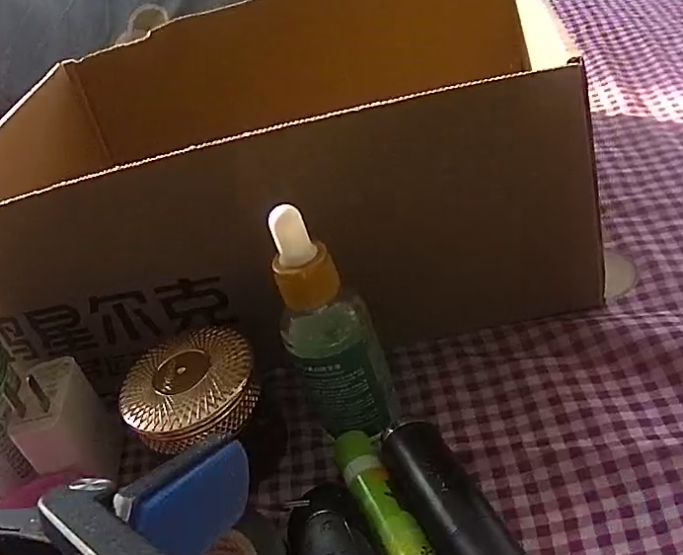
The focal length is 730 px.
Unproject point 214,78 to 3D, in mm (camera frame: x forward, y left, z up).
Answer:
(444, 81, 121)

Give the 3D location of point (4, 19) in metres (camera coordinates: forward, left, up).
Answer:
(1.654, 0.878, 0.630)

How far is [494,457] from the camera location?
239 millimetres

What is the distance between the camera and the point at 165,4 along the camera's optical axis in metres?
1.605

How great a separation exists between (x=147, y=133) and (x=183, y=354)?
0.245 metres

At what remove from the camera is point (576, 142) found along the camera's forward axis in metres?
0.238

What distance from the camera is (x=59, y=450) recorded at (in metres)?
0.261

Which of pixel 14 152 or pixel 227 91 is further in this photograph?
pixel 227 91

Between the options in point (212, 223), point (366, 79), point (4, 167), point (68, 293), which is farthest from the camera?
point (366, 79)

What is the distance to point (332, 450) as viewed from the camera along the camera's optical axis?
254 millimetres

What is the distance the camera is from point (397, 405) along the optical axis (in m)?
0.269

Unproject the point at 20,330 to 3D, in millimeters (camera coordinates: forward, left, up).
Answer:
(311, 146, -24)

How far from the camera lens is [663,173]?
0.343 m

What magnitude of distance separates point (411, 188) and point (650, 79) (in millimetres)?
262

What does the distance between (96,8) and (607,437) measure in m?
1.699

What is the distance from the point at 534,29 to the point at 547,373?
6.33 inches

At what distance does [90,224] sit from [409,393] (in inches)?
5.42

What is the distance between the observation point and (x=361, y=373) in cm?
24.6

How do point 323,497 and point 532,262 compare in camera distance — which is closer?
point 323,497

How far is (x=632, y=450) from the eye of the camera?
0.723 ft

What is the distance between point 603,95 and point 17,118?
0.352m

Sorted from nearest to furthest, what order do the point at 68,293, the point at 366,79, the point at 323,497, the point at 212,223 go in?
the point at 323,497, the point at 212,223, the point at 68,293, the point at 366,79
